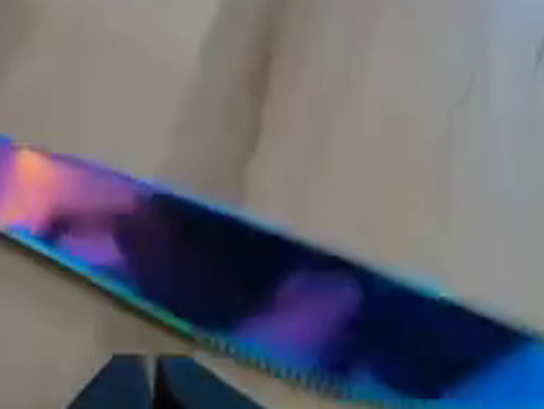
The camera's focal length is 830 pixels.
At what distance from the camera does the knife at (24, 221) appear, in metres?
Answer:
approx. 0.106m
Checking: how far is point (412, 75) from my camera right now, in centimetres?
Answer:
approx. 15.1cm
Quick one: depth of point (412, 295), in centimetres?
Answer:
approx. 12.6cm
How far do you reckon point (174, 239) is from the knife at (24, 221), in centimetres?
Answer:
approx. 2.1cm
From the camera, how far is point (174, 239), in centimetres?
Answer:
approx. 11.4cm
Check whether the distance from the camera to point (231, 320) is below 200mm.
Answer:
yep
